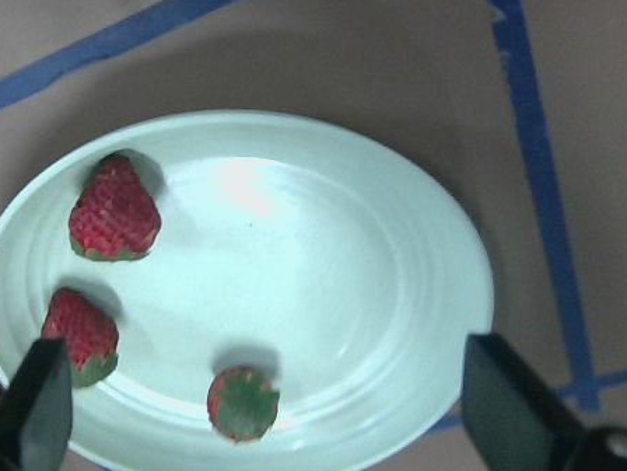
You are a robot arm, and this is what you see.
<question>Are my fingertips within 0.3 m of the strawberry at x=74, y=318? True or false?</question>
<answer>true</answer>
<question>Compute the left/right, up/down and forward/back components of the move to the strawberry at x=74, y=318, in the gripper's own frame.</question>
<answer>left by 0.069 m, down by 0.030 m and forward by 0.091 m</answer>
